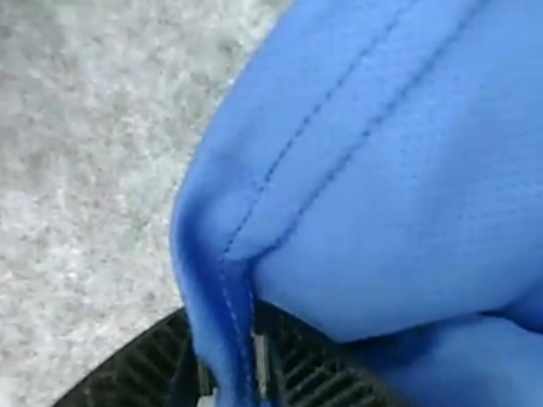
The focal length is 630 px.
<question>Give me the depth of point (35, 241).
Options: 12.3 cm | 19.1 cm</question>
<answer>12.3 cm</answer>
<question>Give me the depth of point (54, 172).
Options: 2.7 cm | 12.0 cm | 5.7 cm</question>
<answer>12.0 cm</answer>
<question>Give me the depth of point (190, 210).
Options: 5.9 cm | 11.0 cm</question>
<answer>11.0 cm</answer>
